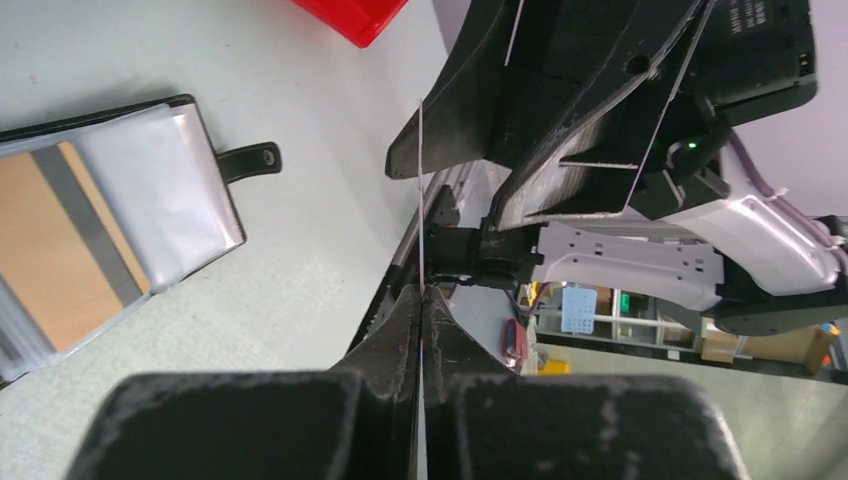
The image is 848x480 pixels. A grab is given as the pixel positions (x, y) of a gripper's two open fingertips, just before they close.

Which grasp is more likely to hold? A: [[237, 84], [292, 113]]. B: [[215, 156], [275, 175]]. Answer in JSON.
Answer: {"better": "B", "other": "misses"}

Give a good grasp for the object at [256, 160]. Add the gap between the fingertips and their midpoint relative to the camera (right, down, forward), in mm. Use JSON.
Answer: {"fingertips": [[226, 187], [267, 134]], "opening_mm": 54, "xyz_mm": [-124, -57, 298]}

